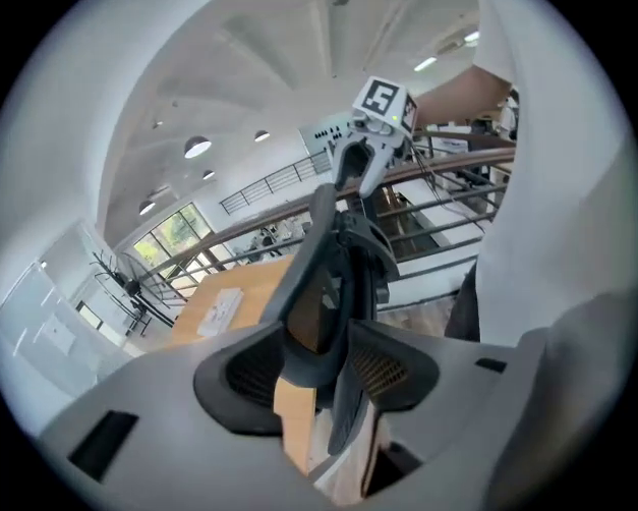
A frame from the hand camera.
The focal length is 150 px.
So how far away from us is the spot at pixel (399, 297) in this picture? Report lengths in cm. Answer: The spot at pixel (399, 297) sits about 113.2 cm away.
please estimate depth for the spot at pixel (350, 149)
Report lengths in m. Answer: Estimated at 0.256 m.
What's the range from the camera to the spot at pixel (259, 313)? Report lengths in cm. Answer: Its depth is about 60.4 cm.
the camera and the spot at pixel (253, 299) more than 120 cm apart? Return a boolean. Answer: false
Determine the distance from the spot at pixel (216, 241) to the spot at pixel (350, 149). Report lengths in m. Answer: roughly 1.120 m
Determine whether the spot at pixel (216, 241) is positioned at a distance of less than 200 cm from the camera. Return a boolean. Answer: true
